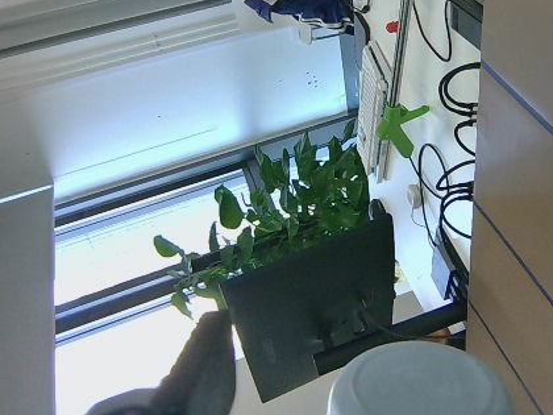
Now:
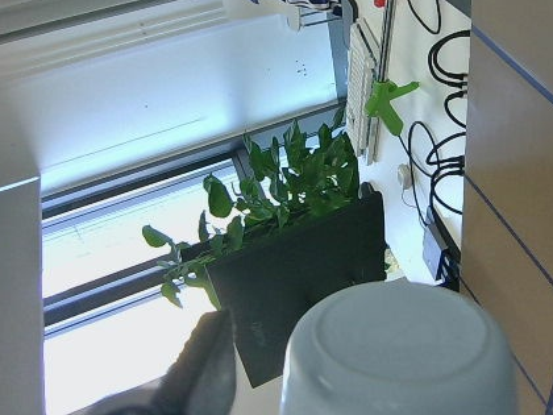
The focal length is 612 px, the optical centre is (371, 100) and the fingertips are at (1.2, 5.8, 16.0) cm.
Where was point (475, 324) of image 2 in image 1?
[484, 384]
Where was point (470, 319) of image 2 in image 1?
[479, 380]
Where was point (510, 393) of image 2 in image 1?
out of view
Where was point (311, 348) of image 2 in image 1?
[350, 400]
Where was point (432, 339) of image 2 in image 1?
[447, 395]
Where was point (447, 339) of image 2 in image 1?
[459, 395]
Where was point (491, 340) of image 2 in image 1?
[496, 396]
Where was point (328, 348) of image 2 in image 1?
[362, 400]
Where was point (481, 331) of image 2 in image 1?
[488, 389]
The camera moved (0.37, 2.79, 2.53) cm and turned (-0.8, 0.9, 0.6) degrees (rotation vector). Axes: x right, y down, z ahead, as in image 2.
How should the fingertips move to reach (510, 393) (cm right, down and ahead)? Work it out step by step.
Same point in image 1: out of view, so can't triangulate
Depth: about 14.1 cm
Right of the camera = (x - centre x) * depth / focal length = (510 - 371) * 14.1 / 612 = 3.2 cm
Down from the camera = (y - centre y) * depth / focal length = (393 - 100) * 14.1 / 612 = 6.8 cm
Offset = (right, down, depth) - fingertips = (3.2, 6.8, 14.1) - (1.2, 5.8, 16.0) = (2.0, 1.0, -1.9) cm
If I closed now, would that point be between the fingertips? maybe
